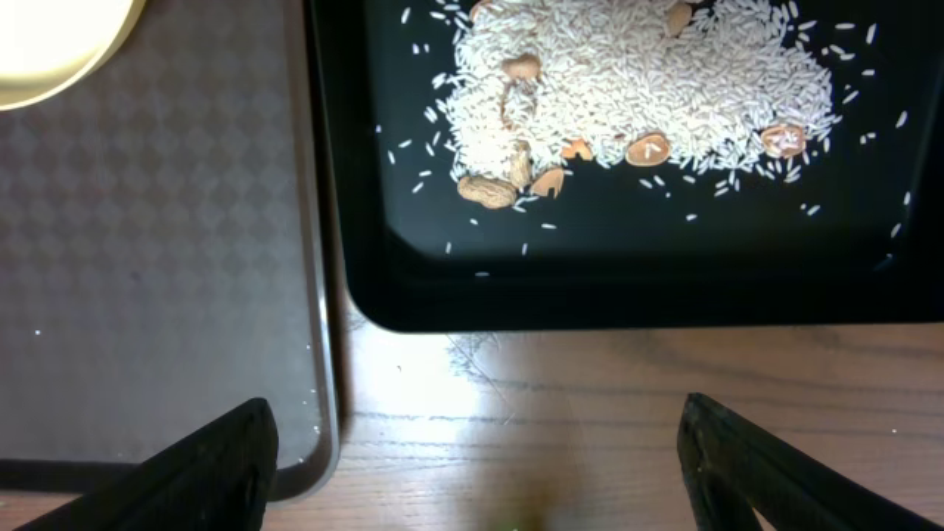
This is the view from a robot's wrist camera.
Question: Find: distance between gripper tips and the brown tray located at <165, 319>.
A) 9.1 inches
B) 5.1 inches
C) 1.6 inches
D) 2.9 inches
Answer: A

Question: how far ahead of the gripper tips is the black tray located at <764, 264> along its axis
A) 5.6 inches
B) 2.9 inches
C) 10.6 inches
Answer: A

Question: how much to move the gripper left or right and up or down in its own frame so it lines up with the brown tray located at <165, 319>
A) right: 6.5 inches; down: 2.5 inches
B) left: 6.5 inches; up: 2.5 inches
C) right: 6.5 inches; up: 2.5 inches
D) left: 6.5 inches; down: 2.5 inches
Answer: D

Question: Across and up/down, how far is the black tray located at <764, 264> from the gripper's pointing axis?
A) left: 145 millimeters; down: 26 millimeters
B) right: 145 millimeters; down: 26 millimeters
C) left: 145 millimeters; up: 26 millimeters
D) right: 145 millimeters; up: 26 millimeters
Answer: B

